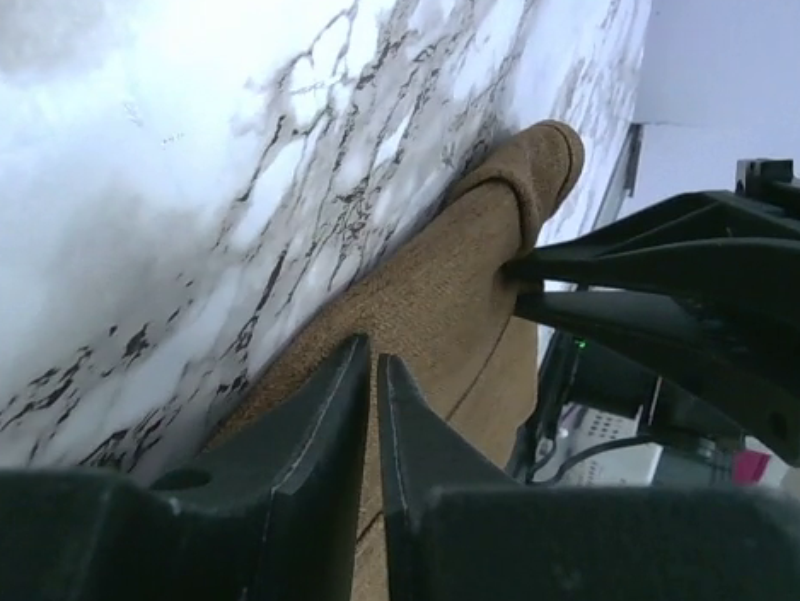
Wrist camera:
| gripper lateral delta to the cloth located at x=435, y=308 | 19 millimetres right |
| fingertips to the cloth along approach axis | 25 millimetres |
